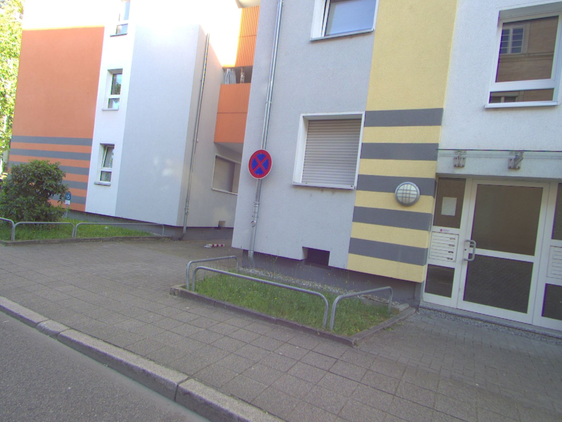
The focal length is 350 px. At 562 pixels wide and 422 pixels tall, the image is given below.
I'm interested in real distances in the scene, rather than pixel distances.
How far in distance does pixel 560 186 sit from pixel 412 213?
2.07m

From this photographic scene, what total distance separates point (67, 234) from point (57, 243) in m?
0.80

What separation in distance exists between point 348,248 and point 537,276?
112 inches

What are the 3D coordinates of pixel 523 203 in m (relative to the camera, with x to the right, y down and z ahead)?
(4.71, -0.14, 7.03)

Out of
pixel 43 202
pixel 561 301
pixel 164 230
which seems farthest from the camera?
pixel 164 230

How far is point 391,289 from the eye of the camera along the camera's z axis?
20.1 feet

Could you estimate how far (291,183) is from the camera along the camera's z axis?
700 cm

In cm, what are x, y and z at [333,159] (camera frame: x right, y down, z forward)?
(102, -97, 695)

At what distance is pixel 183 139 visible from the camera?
38.5 feet

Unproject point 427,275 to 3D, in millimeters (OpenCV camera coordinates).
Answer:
(2566, 1097, 6201)

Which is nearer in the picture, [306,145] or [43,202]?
[306,145]

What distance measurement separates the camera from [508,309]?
556cm

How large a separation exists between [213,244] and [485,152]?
334 inches

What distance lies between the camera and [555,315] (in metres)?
5.37

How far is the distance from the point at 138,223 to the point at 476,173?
35.7ft

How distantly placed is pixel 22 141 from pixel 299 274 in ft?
49.7

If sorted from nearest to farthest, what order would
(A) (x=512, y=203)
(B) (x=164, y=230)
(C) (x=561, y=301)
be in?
(C) (x=561, y=301) → (A) (x=512, y=203) → (B) (x=164, y=230)

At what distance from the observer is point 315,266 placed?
6.99 metres

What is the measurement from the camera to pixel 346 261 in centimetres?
637

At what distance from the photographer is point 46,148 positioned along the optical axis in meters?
14.5

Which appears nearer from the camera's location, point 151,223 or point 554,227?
point 554,227

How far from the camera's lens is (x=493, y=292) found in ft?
18.7

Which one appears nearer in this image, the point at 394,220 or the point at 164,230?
the point at 394,220
